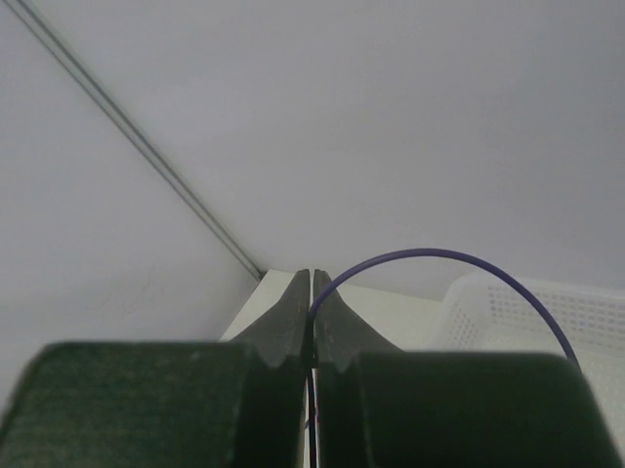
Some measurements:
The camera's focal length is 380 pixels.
- closer: the spot at pixel (104, 186) or the spot at pixel (14, 148): The spot at pixel (14, 148).
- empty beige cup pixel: Empty beige cup not visible.
- camera-to-spot at pixel (162, 26) distance: 21.1 inches.
